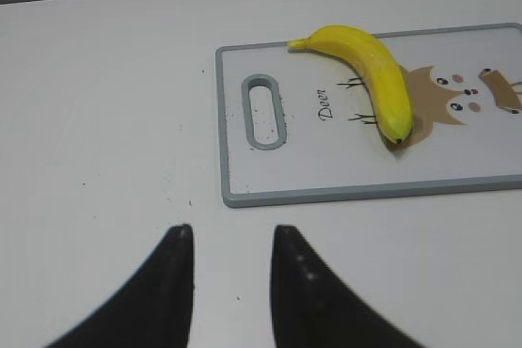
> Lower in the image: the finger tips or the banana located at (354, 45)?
the finger tips
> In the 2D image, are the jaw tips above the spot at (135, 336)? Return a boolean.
true
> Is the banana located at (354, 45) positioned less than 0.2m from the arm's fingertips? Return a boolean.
false
